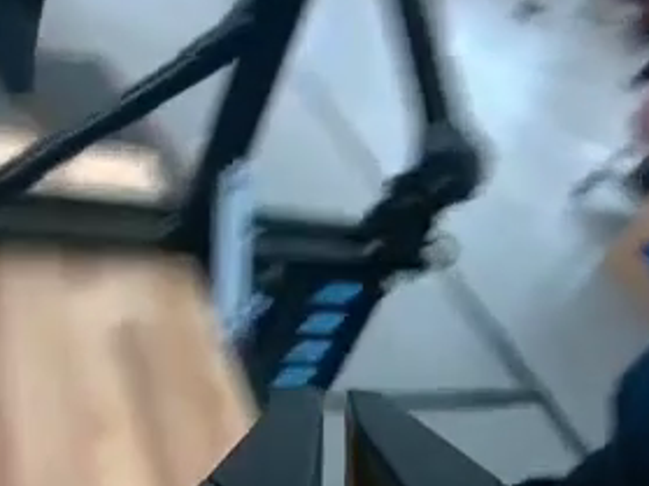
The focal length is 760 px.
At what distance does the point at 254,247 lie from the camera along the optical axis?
29.84 inches

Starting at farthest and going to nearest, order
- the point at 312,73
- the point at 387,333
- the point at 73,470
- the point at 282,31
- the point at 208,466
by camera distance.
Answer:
the point at 312,73, the point at 387,333, the point at 282,31, the point at 208,466, the point at 73,470

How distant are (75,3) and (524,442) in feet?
8.327

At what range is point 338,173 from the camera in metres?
2.874

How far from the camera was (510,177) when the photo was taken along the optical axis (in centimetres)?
371.0

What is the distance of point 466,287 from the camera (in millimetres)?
2663

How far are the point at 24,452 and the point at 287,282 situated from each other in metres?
0.362

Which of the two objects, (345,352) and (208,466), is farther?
(345,352)

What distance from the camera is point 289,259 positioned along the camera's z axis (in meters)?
0.775

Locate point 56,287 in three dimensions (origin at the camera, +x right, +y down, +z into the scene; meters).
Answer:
(-0.228, 0.038, 0.626)

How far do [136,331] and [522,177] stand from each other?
11.015ft

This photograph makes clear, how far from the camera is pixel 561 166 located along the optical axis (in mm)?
4124

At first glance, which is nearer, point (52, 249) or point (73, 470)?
point (73, 470)

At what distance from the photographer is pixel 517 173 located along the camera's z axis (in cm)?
376.8

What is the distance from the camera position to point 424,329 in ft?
7.715

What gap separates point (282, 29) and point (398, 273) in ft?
1.120

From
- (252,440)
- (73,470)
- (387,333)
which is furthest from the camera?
(387,333)

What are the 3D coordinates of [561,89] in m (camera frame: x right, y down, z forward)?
(1.549, -1.001, 5.141)

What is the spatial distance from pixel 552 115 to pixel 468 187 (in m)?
4.139

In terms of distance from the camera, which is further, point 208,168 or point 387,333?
point 387,333

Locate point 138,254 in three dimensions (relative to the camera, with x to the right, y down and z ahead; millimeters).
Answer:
(-177, 11, 706)

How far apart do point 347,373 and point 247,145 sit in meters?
1.422

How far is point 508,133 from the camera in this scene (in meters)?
4.172
